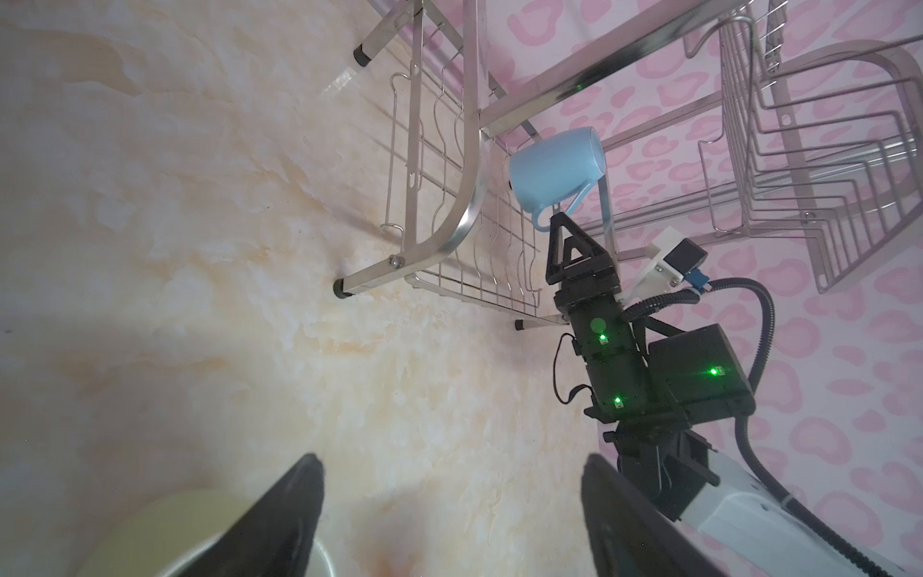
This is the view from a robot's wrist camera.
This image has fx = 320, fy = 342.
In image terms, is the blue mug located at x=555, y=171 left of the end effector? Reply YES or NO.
NO
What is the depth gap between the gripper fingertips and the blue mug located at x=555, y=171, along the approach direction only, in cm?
around 35.9 cm
